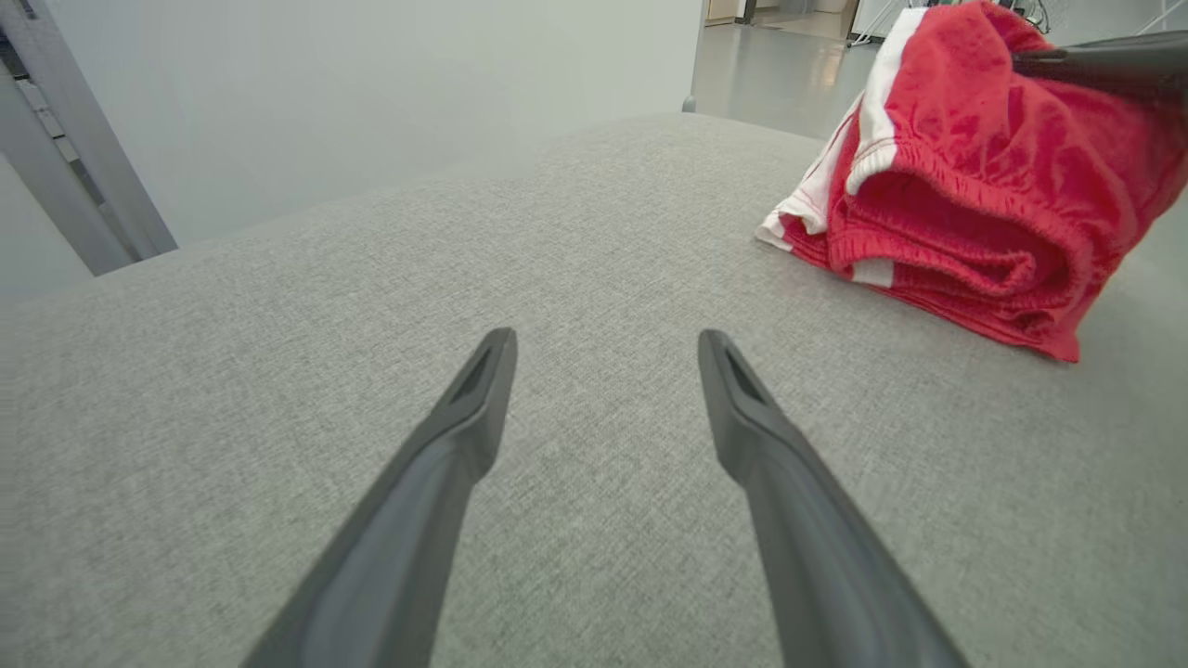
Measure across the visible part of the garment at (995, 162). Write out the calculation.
Actual span ~ 11.5 cm
Opposite edges: (917, 304), (1042, 80)
Apparent span = sqrt((1042 - 917)**2 + (304 - 80)**2) = 257 px
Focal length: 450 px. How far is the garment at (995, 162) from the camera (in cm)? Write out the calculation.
Distance from the camera = focal length * actual span / apparent span = 450 * 11.5 / 257 = 20.1 cm
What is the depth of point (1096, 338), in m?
0.210
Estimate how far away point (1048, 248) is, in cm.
18.3
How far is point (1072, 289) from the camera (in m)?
0.178
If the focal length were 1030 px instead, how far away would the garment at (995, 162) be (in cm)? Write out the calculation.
Distance from the camera = focal length * actual span / apparent span = 1030 * 11.5 / 257 = 46.1 cm
